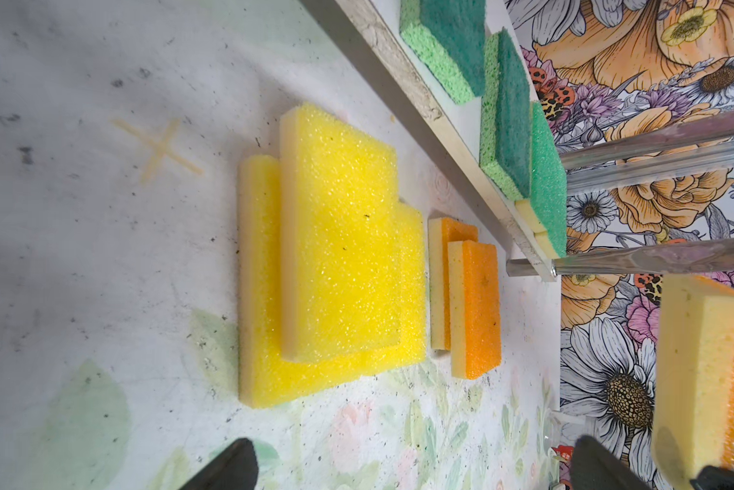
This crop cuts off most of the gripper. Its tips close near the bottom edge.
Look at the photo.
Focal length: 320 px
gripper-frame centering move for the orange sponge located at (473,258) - 5.6 cm to the right, 3.3 cm down
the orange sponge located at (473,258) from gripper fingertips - 21.7 cm
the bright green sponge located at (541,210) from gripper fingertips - 29.5 cm
